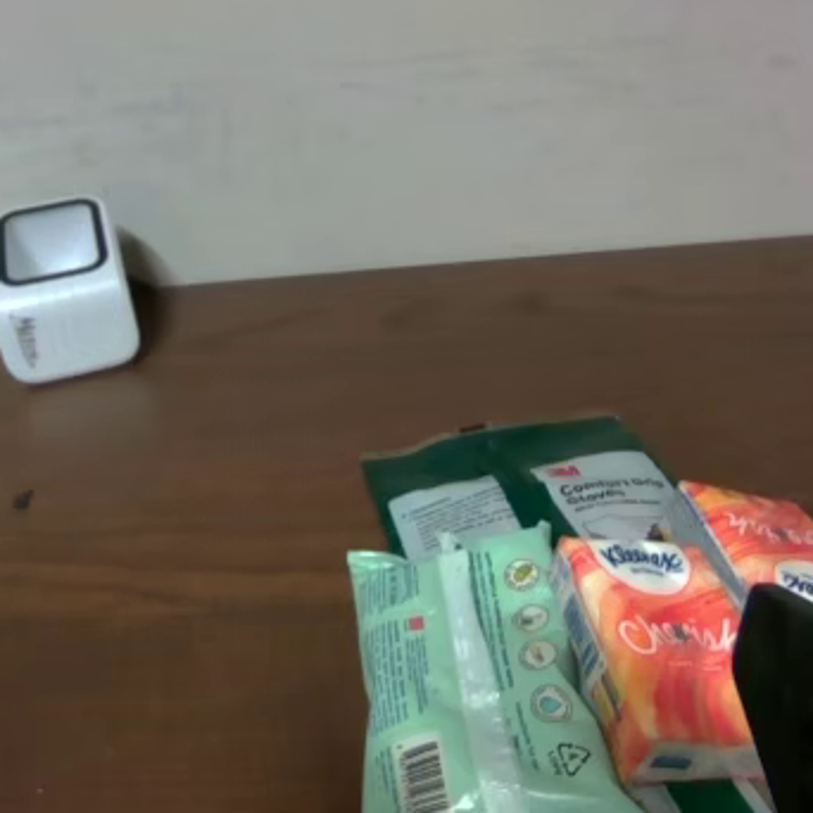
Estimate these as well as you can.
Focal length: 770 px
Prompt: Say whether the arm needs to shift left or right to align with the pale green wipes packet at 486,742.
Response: That's right.

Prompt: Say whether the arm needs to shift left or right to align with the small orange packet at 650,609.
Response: That's right.

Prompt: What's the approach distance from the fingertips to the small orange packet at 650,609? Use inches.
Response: Roughly 4.8 inches ahead of the tips.

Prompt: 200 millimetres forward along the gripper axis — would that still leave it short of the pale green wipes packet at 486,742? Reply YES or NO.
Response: NO

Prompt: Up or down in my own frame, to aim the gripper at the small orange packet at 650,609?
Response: Move down.

